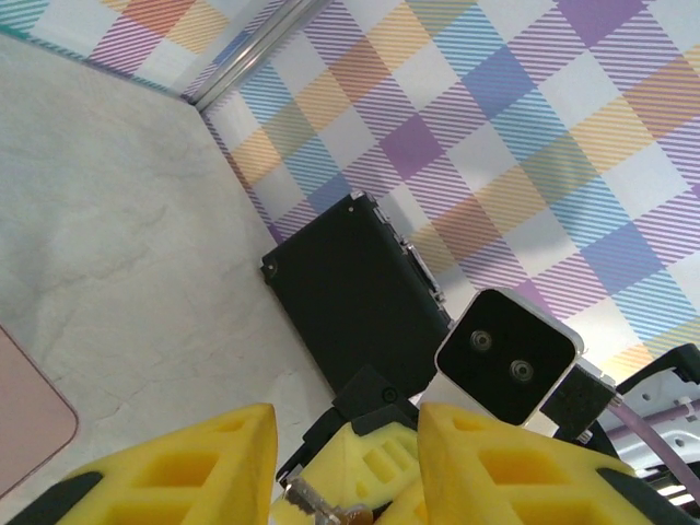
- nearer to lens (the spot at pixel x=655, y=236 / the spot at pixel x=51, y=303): The spot at pixel x=51, y=303
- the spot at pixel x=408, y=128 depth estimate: 30.3 inches
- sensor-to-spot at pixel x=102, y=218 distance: 18.9 inches
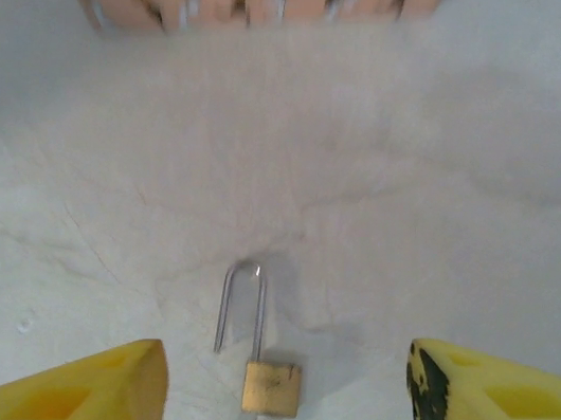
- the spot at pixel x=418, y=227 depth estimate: 10.0 inches
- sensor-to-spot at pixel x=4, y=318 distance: 8.8 inches
